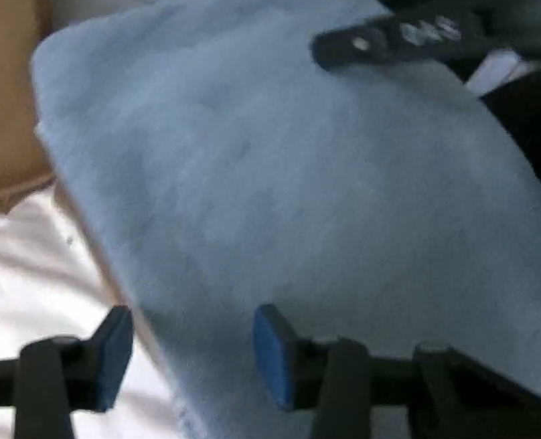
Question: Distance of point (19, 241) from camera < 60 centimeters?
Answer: Yes.

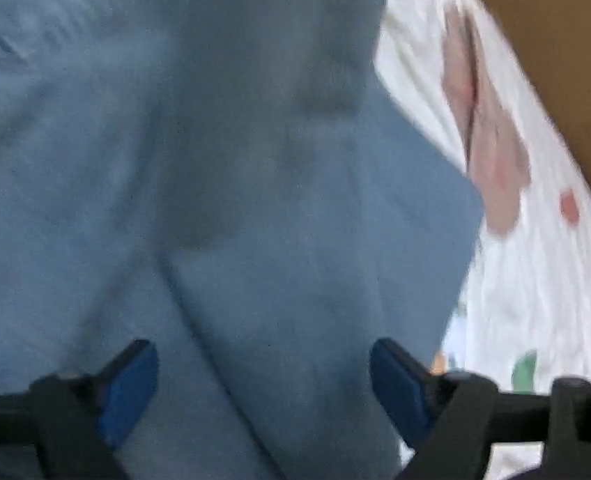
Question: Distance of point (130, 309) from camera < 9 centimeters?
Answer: No.

